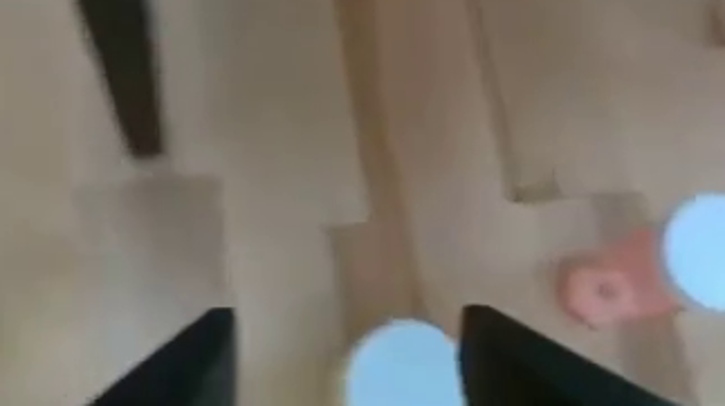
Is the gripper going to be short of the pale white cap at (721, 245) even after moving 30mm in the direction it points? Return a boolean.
true
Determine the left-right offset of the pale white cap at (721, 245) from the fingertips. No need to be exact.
81mm right
